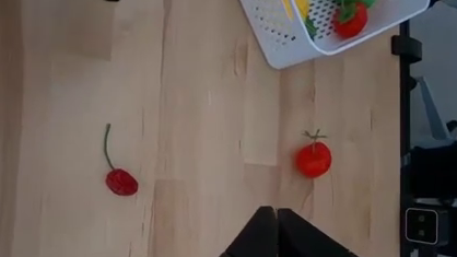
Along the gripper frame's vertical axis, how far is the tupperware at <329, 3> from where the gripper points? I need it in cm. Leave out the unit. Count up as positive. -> 9.3
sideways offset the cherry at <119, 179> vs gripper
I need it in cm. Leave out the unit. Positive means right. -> -12.0
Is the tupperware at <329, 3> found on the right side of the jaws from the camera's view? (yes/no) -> Yes.
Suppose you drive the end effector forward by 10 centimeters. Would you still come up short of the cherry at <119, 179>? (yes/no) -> Yes.
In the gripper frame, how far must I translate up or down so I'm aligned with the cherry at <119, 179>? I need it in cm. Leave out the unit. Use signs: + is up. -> -6.2
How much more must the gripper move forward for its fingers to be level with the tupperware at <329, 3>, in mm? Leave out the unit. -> 367
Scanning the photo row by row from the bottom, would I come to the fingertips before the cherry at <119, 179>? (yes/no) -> Yes.
